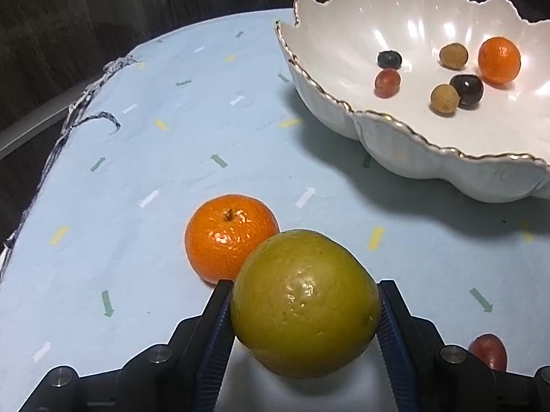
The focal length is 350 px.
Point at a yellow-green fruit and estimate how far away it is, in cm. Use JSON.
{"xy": [304, 304], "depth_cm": 8.9}
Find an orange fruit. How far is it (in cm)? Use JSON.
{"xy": [225, 227], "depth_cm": 15.1}
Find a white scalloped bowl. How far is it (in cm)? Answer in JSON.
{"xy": [544, 134], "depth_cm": 22.9}
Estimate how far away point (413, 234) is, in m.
0.185
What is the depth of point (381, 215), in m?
0.194
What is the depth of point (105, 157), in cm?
23.1
